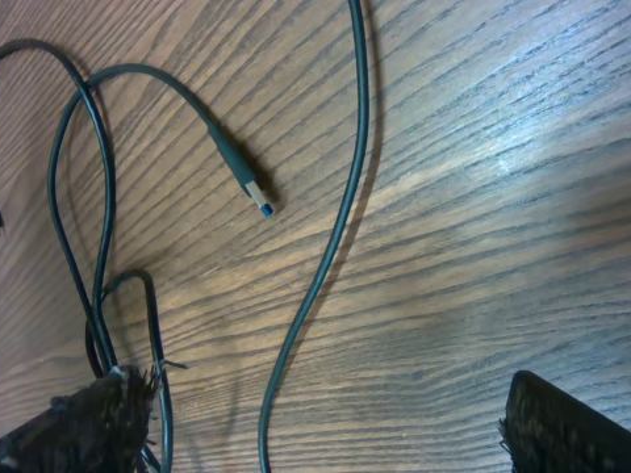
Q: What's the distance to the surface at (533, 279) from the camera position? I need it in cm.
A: about 14 cm
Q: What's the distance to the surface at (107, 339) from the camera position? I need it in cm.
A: about 27 cm
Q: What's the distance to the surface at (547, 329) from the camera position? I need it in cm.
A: about 14 cm
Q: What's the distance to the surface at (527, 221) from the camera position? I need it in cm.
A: about 14 cm
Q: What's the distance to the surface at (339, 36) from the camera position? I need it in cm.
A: about 16 cm
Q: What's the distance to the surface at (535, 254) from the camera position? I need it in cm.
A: about 14 cm
